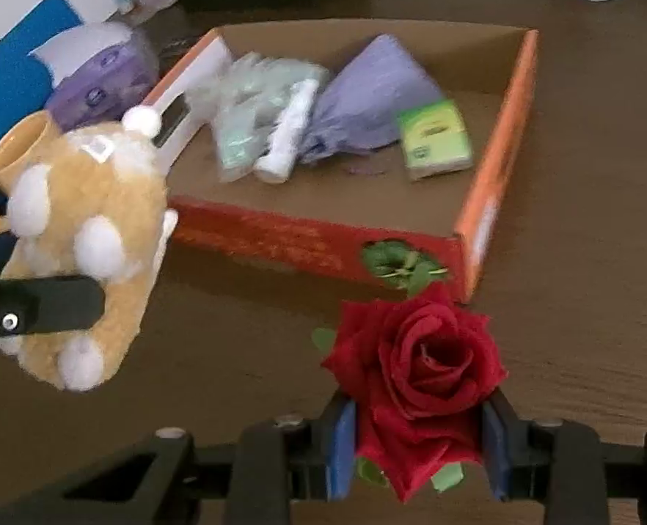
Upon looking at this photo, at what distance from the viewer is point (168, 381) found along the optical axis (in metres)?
0.387

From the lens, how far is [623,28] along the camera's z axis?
0.486m

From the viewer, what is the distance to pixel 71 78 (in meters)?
0.604

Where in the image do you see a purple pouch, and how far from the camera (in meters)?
(368, 100), 0.445 meters

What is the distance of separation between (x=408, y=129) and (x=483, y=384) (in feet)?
1.095

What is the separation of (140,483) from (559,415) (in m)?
0.270

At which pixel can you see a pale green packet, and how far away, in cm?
(251,107), 47.5 cm

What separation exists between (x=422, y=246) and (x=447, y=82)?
0.236m

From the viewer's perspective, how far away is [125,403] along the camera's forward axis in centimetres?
38.8

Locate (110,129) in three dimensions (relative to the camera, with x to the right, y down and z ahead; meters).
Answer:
(-0.079, -0.047, 0.185)

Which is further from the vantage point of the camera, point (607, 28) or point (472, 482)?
point (607, 28)

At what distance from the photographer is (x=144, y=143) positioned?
189mm

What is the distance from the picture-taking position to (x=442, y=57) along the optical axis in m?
0.458

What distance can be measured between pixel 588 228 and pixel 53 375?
0.342 metres

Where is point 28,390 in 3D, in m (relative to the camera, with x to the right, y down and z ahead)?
(-0.267, 0.110, 0.428)

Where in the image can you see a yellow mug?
[16, 173]

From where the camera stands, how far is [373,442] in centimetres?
13.0

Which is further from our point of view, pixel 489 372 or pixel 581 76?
pixel 581 76

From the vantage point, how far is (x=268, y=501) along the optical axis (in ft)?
0.232

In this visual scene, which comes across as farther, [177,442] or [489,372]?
[489,372]

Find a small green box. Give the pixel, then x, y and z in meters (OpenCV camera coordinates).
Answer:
[434, 140], at (0.085, -0.096, 0.414)
